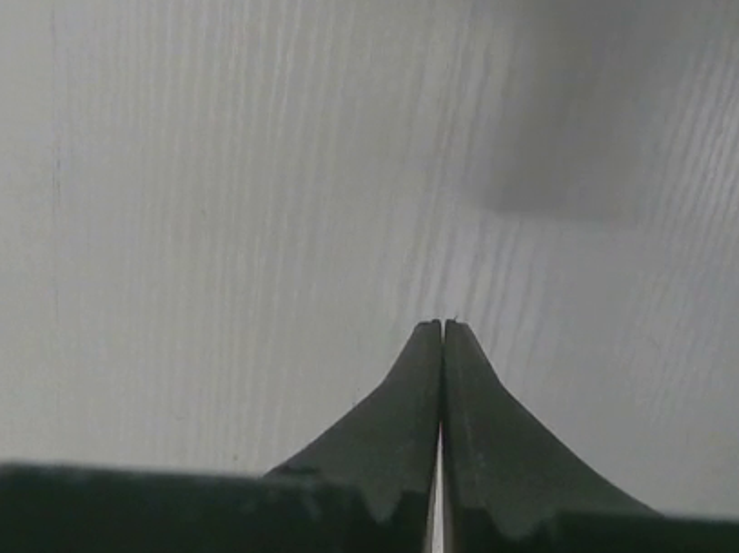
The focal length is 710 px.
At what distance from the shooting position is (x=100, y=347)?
24.5cm

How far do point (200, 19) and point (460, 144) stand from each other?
3.11 inches

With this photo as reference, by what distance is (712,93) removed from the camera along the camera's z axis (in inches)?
7.02

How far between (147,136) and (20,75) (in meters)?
0.042

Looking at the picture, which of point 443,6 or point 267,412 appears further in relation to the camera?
point 267,412

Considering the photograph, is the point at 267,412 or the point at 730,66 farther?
the point at 267,412

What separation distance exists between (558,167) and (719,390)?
0.087m

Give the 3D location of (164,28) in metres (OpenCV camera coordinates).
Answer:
(-0.058, -0.069, 0.192)

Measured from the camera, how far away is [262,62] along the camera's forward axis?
192 mm

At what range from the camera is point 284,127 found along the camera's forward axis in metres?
0.200

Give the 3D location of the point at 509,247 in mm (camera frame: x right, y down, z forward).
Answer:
(40, -8, 205)

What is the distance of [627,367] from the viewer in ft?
0.712

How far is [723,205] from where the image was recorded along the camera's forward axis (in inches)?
7.51

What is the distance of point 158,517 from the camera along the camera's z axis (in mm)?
37

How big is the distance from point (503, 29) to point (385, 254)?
2.87 inches

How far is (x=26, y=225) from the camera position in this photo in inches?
8.98

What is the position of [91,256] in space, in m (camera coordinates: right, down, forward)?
(-0.091, -0.006, 0.229)

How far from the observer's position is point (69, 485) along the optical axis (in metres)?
0.038

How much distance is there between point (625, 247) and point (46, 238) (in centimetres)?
18.0

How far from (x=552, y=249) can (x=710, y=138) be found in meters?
0.051
